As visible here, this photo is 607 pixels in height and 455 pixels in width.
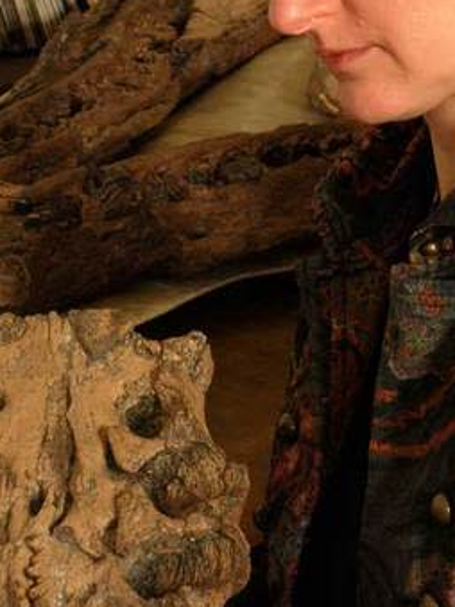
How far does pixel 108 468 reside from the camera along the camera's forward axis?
3.75 ft

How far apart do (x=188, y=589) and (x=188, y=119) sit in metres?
1.37

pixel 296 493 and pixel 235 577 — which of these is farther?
pixel 296 493

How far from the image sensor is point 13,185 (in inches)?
78.7

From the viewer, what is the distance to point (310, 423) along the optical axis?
1394mm

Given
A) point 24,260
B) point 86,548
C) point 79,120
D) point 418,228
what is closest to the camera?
point 86,548

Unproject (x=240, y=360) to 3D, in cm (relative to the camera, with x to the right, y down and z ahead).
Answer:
(1, 6, 204)

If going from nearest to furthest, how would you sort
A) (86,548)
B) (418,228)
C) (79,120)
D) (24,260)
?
(86,548) → (418,228) → (24,260) → (79,120)

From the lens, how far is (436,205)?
1.33 m

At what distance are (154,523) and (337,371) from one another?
323 mm

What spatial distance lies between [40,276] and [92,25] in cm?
66

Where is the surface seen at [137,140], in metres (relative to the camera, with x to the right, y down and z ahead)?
(-0.11, -0.19, 2.31)

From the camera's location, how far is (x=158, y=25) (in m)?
2.46

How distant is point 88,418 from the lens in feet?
3.81

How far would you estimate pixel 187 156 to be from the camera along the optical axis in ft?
6.82

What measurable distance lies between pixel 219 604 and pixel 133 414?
0.14 m

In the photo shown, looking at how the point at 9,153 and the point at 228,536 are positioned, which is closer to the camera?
the point at 228,536

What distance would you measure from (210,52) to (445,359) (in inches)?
51.0

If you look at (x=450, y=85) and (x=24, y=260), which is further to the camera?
(x=24, y=260)

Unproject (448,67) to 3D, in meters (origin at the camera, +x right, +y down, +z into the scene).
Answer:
(0.14, -0.15, 1.20)

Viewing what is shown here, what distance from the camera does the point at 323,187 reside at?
1.42 metres

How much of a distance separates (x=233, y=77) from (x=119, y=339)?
4.53 feet

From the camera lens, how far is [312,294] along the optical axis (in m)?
1.41
